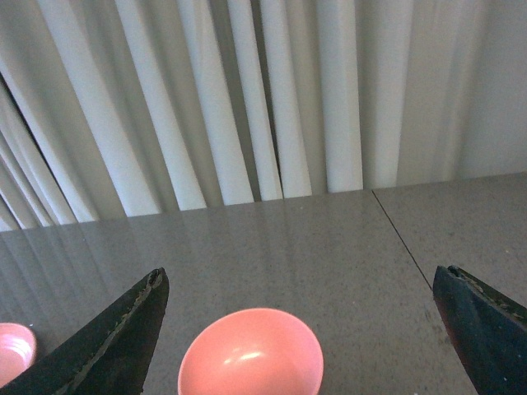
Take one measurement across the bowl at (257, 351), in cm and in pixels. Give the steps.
Actual size: about 13.3 cm
Opposite edges: (187, 351), (321, 351)
Size in the image = 321 - 187 = 134 px
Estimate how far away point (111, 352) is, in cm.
7.0
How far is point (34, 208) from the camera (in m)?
0.726
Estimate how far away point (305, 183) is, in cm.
68.6
